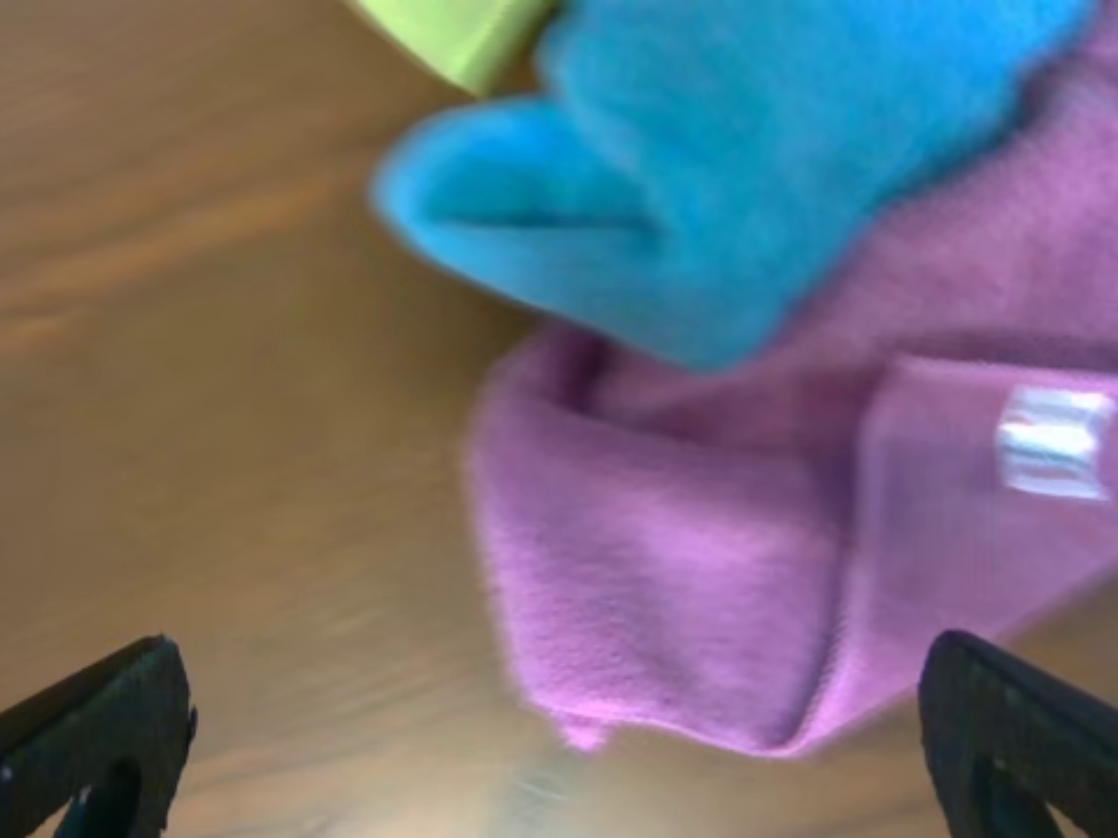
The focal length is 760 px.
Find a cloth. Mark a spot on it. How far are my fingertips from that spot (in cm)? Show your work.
Where the fingertips would meet: pixel (541, 693), depth ≈ 9.5 cm
Cloth: pixel (765, 520), depth ≈ 21.3 cm
Ahead = object depth - fingertip depth = 21.3 - 9.5 = 11.8 cm
Right of the fingertips ≈ 6.3 cm
Down from the fingertips ≈ -0.5 cm
Distance = √(ahead² + right² + down²) = √(11.8² + 6.3² + (-0.5)²) = 13.4 cm
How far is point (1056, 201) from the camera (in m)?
0.203
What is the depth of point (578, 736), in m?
0.203
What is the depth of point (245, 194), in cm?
26.4
